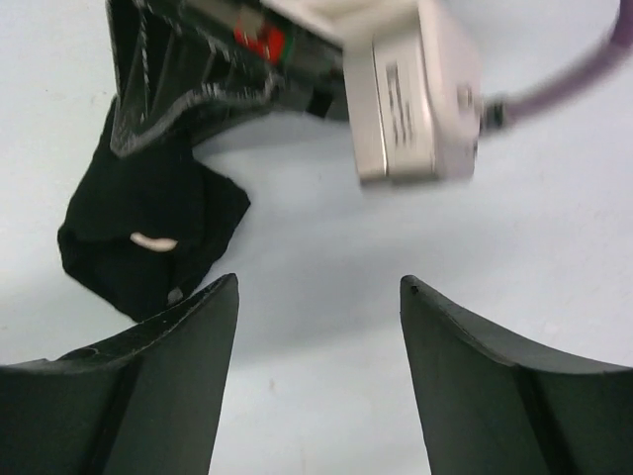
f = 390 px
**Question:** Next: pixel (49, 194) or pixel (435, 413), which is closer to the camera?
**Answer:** pixel (435, 413)

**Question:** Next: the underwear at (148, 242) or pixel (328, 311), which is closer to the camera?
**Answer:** underwear at (148, 242)

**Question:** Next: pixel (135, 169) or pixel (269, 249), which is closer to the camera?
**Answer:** pixel (135, 169)

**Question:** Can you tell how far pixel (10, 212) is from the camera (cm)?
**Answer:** 21.4

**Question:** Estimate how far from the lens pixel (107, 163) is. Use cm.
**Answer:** 19.2

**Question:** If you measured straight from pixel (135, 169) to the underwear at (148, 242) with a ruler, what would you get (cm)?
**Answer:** 3.6

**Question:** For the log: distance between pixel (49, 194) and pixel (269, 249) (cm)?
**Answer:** 12.9

